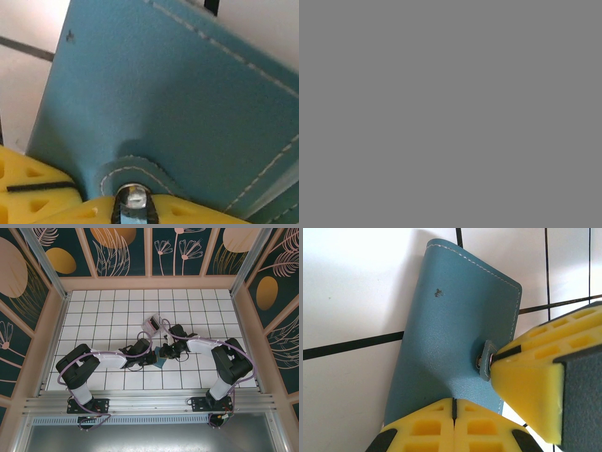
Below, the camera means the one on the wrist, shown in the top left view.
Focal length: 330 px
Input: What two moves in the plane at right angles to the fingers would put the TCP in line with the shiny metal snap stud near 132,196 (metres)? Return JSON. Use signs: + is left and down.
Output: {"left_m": 0.001, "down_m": -0.005}
